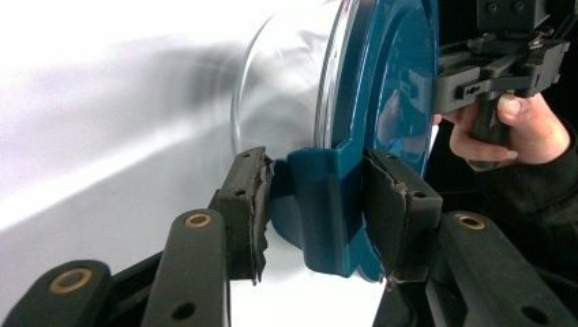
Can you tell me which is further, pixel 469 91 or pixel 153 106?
pixel 469 91

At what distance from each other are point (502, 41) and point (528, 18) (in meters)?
0.019

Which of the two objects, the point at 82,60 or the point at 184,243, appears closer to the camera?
the point at 184,243

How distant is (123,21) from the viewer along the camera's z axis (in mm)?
156

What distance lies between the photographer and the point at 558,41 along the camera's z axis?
0.211 metres

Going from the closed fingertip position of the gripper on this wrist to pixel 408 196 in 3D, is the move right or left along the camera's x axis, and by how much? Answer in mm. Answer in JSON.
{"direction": "right", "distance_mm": 20}

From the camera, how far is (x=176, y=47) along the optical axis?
17.4cm

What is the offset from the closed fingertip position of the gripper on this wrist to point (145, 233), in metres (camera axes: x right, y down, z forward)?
(-0.072, 0.023, 0.015)

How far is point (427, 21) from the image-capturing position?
0.546 feet

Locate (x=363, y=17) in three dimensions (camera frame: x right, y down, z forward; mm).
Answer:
(24, -47, 95)

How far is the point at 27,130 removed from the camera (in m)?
0.113

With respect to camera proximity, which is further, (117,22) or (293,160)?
(117,22)

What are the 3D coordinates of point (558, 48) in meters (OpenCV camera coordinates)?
(0.184, -0.079, 0.201)

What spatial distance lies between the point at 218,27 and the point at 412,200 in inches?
7.29

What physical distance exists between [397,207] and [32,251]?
12.2 centimetres

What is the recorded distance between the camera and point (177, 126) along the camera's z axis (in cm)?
15.7

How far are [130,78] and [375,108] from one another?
120 mm

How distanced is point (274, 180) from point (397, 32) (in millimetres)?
82

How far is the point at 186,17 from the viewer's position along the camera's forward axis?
18.7cm

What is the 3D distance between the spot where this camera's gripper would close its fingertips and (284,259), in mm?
80

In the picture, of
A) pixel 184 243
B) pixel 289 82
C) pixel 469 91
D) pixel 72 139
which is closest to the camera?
pixel 184 243

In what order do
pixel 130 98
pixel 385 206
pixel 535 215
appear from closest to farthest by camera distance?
pixel 385 206, pixel 130 98, pixel 535 215

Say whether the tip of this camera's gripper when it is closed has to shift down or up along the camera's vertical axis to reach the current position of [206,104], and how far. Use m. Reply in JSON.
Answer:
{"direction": "up", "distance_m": 0.043}

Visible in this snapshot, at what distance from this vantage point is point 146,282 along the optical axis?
65mm

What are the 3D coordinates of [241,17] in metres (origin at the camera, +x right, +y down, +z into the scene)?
(-0.036, -0.113, 0.226)

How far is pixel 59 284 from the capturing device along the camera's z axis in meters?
0.052

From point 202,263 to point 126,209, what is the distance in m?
0.089
